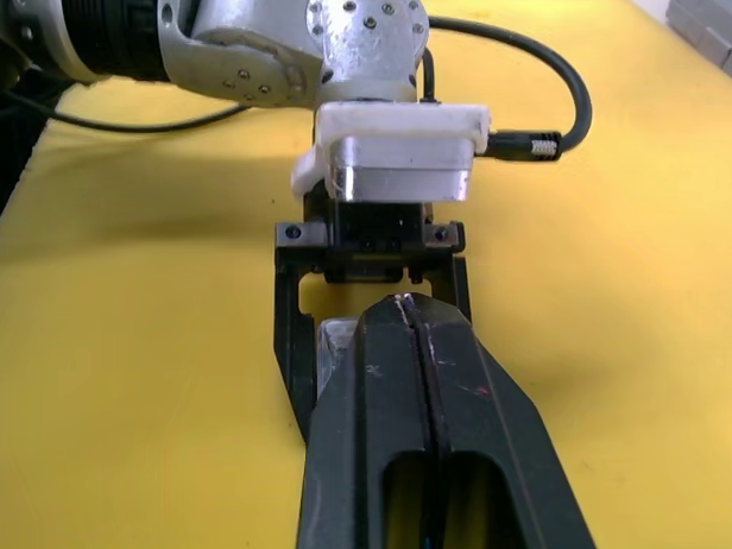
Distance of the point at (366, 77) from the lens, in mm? roughly 186 millimeters
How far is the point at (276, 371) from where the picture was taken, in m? roughly 0.193 meters
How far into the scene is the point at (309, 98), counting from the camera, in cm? roughly 21.2 centimeters
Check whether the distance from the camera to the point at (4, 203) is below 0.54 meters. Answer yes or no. yes
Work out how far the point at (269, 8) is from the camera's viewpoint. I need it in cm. roughly 18.8 centimeters
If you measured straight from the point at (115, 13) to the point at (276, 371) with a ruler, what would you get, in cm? roughly 16.7 centimeters
